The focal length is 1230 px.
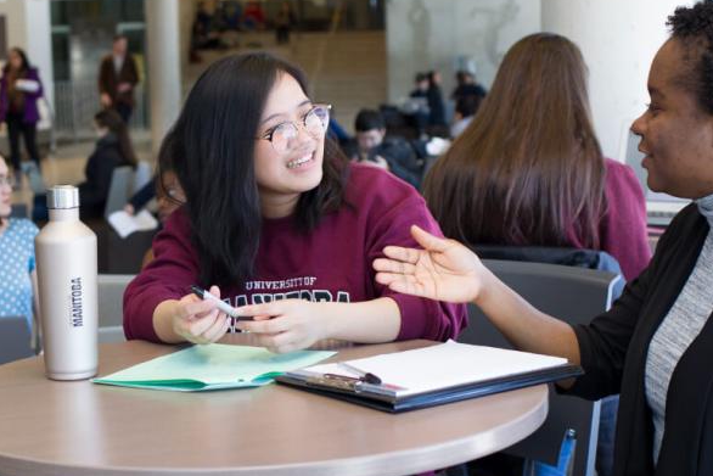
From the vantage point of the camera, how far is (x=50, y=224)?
5.46 ft

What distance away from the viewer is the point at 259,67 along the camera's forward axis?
6.63 feet

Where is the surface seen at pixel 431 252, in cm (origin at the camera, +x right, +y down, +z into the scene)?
(12, 2, 193)

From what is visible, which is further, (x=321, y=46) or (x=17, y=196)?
(x=321, y=46)

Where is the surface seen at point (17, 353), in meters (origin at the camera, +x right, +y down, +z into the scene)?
(-0.89, 0.30, 3.21)

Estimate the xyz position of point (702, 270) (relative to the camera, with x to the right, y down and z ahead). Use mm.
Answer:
(459, 44, 1655)

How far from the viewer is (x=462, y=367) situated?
64.4 inches

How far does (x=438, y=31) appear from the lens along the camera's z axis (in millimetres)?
19198

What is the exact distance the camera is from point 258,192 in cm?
205

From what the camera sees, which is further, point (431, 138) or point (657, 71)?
point (431, 138)

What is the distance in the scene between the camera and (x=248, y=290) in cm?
204

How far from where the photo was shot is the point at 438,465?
132cm

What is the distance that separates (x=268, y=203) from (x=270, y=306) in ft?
1.34

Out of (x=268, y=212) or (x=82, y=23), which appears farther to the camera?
(x=82, y=23)

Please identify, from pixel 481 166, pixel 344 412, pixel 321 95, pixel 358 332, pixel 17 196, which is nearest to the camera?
pixel 344 412

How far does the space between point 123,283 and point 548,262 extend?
1098 millimetres

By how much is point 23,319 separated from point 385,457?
81.9 inches

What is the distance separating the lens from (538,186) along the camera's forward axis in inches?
120

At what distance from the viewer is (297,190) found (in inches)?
79.4

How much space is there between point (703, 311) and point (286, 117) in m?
0.75

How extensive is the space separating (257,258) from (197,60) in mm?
24579

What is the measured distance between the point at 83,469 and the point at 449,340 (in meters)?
0.81

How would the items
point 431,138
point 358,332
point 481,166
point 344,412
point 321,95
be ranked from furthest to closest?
point 321,95 → point 431,138 → point 481,166 → point 358,332 → point 344,412
